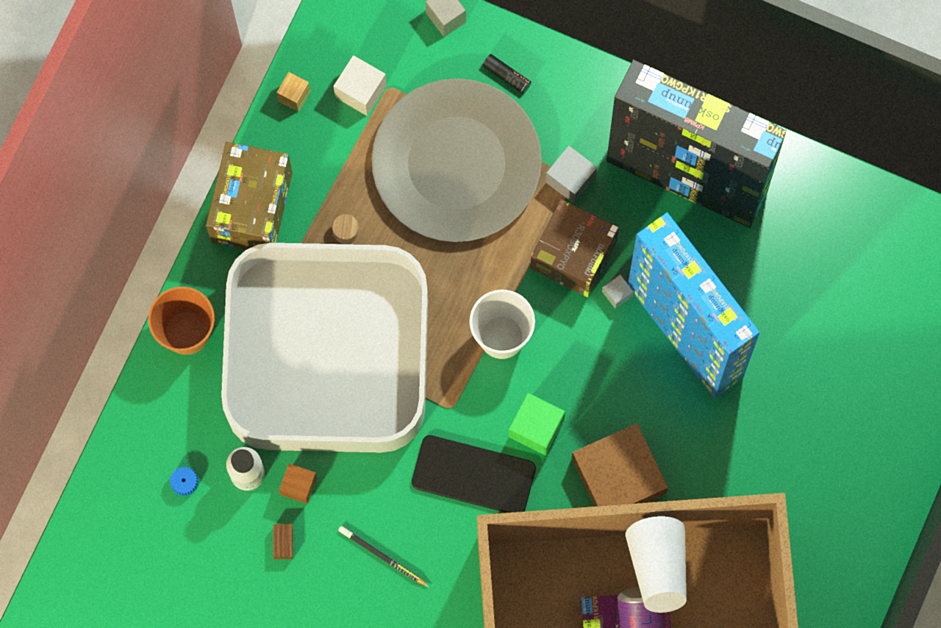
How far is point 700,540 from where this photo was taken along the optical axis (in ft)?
13.86

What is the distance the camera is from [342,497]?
167.11 inches

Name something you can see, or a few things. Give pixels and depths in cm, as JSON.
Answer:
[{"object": "block", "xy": [537, 423], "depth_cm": 420.9}]

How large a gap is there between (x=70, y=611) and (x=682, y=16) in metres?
1.20

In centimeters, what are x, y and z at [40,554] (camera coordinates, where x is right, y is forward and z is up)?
(-57.9, 422.9, -32.3)

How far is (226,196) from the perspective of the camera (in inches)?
167.19

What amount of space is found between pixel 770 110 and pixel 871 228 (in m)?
0.40

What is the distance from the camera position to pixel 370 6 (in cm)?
440.8

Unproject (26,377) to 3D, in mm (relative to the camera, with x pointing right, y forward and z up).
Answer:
(-668, 4730, -96)

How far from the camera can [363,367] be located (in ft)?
14.04

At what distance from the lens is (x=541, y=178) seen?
4.34m

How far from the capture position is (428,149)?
4.35 metres

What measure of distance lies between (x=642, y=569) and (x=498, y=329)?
439 millimetres

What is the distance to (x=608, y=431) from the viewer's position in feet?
13.99

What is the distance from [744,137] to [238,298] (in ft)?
2.45

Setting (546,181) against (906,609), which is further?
(546,181)

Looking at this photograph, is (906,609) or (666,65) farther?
(666,65)
